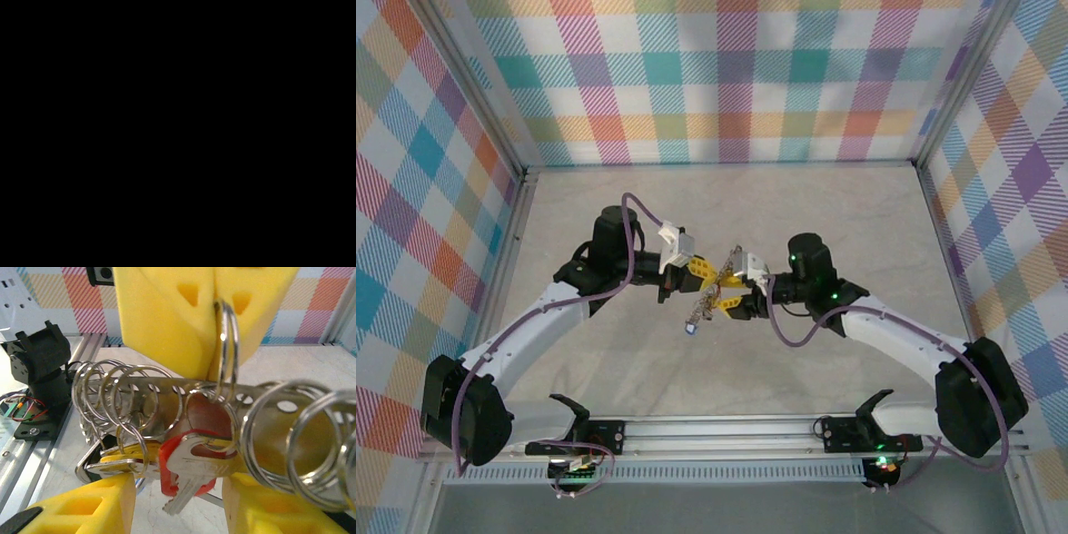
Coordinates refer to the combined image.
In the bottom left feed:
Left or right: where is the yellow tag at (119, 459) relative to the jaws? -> Left.
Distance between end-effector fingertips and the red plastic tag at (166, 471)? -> 16 millimetres.
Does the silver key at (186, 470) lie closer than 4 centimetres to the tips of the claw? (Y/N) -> Y.
